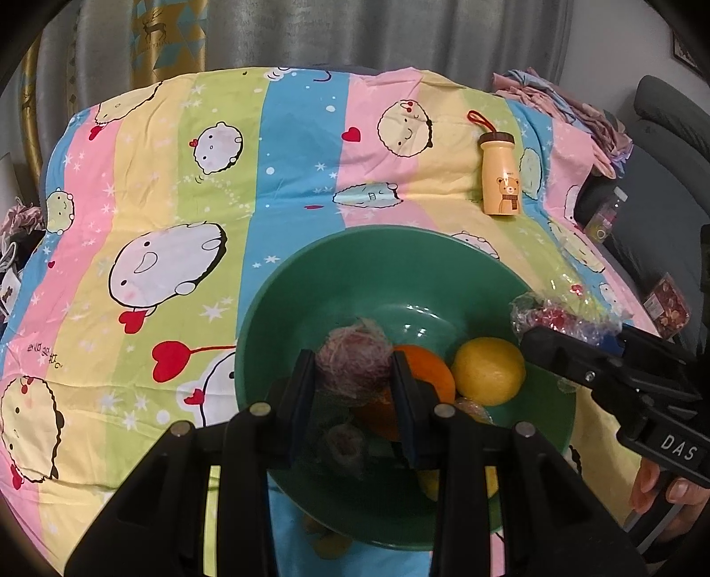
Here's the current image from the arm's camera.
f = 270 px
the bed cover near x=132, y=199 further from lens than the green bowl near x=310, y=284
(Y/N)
Y
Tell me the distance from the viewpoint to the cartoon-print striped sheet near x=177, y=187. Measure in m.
Somewhere near 0.32 meters.
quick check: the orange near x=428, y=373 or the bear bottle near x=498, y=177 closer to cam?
Should be the orange.
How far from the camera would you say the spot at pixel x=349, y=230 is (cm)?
Around 19 centimeters.
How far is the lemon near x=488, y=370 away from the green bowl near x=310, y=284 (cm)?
That's roughly 14 centimeters.
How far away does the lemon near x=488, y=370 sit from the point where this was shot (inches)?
Looks like 7 inches.
